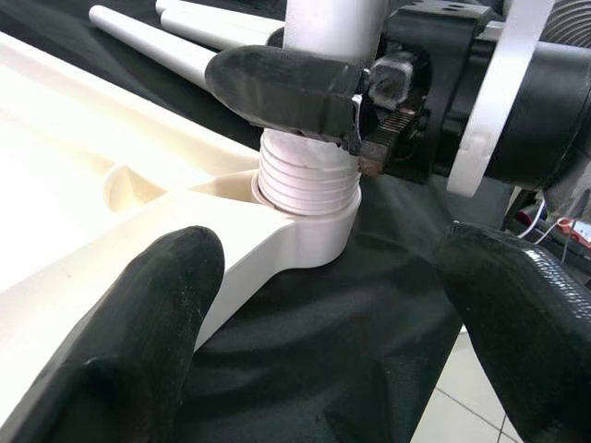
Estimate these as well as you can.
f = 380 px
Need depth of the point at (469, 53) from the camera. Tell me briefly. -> The point at (469, 53) is at a depth of 10.6 centimeters.
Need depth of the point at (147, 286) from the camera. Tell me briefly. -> The point at (147, 286) is at a depth of 6.7 centimeters.
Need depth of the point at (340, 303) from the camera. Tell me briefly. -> The point at (340, 303) is at a depth of 17.2 centimeters.
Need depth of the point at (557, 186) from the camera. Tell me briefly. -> The point at (557, 186) is at a depth of 11.2 centimeters.
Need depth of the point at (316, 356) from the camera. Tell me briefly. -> The point at (316, 356) is at a depth of 15.2 centimeters.
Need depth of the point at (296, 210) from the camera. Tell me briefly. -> The point at (296, 210) is at a depth of 17.2 centimeters.
